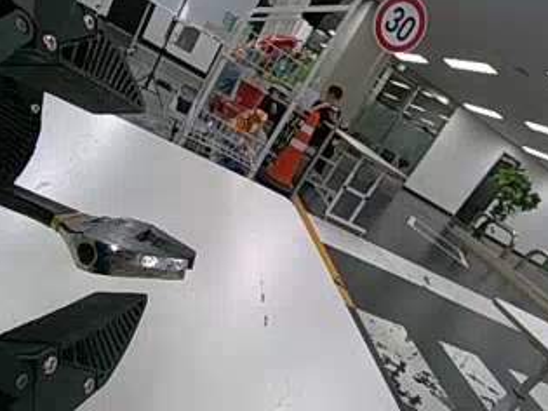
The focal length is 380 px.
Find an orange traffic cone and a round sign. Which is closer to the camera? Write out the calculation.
Orange traffic cone: pixel (282, 171), depth ≈ 344.2 cm
Round sign: pixel (400, 21), depth ≈ 296.7 cm
Comparison: 296.7 < 344.2
Closer to the camera: round sign
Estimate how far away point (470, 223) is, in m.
6.867
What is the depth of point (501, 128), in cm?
642.4
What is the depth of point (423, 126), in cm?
640.8
